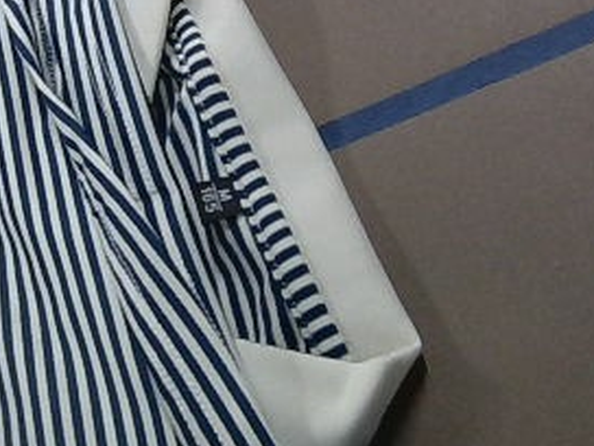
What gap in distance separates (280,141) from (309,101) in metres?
0.019

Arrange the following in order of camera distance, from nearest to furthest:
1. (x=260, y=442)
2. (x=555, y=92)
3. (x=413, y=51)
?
(x=260, y=442)
(x=555, y=92)
(x=413, y=51)

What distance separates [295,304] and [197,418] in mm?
46

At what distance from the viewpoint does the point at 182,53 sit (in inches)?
13.59

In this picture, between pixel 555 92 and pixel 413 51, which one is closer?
pixel 555 92

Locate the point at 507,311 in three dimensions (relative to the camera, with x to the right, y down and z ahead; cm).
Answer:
(5.9, 2.5, 29.0)

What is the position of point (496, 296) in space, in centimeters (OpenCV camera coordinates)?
(5.6, 2.1, 29.2)

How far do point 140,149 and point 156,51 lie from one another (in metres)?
0.038

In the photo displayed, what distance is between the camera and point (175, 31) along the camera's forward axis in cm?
34.9

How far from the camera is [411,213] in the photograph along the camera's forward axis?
31.0 cm

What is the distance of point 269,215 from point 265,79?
4.9 cm

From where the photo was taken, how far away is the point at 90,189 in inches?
12.97

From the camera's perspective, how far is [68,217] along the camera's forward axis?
0.345 m

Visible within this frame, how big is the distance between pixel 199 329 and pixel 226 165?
0.060m

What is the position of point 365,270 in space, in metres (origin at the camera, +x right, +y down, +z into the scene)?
(0.020, 0.014, 0.303)

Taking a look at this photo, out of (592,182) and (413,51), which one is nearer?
(592,182)

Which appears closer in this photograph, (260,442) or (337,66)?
(260,442)

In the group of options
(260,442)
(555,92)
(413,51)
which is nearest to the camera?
(260,442)

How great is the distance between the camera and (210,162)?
1.082ft

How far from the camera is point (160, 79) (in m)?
0.347

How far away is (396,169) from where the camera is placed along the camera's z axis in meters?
0.316

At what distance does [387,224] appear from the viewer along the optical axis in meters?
0.312

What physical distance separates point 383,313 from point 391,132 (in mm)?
60
